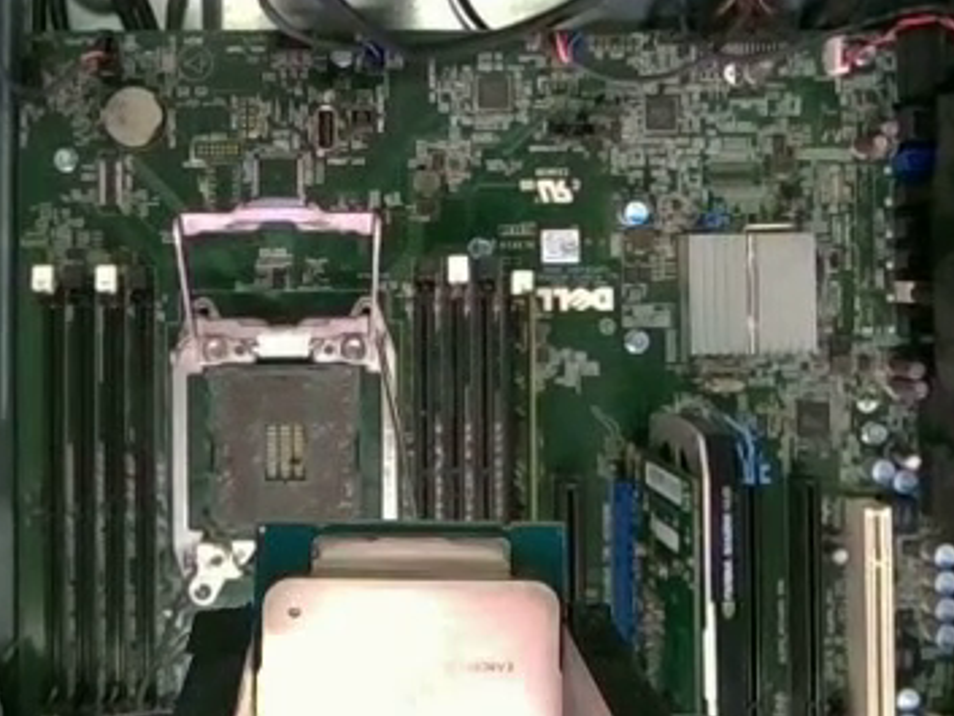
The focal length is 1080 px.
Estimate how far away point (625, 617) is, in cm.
35.6
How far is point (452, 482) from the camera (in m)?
0.360
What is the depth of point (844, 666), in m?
0.361
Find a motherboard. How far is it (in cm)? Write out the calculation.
Pixel: (576, 282)
Endpoints: (17, 399), (920, 399)
Apparent size = 920 - 17 = 903 px
Actual size ≈ 30.8 cm
Depth = focal length × actual size / apparent size = 1080 × 30.8 / 903 = 36.8 cm
